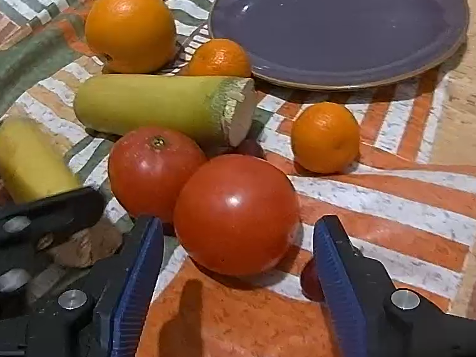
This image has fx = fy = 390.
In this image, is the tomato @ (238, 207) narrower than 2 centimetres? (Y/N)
N
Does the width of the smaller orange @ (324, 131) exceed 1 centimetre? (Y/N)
Y
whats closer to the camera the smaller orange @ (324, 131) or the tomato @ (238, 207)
the tomato
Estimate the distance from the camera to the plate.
roughly 26.8 centimetres
